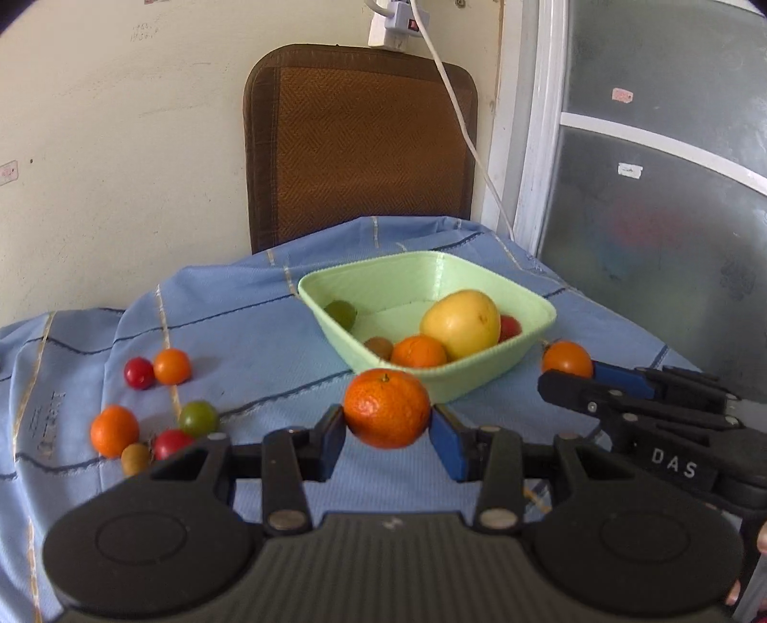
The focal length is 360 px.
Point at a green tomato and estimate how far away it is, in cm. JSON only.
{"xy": [198, 419], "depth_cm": 19.1}
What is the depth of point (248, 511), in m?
0.163
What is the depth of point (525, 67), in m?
0.456
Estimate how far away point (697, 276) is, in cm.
35.1
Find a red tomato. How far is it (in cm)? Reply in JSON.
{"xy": [138, 371], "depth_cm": 22.5}
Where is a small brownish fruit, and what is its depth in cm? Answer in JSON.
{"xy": [134, 458], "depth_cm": 15.9}
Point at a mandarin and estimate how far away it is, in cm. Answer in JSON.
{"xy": [387, 408], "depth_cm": 13.4}
